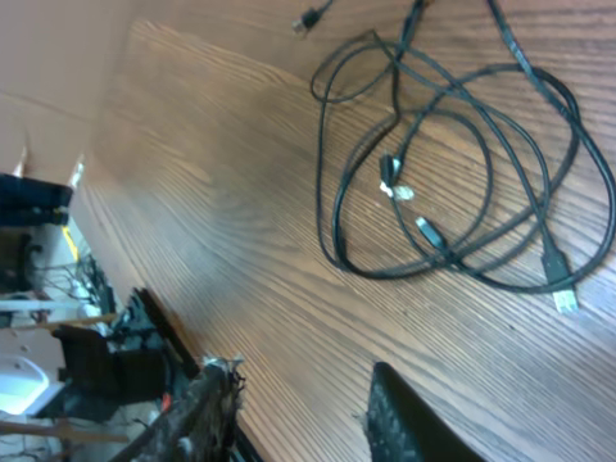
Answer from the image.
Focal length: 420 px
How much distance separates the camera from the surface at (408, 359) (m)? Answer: Looks like 0.337m.
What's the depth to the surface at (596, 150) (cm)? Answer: Its depth is about 27.0cm.
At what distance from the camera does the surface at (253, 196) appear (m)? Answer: The camera is 0.494m from the surface at (253, 196).
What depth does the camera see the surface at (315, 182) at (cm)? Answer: Close to 43.2cm.
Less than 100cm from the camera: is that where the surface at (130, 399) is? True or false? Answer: True
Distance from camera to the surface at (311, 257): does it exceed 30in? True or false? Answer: False
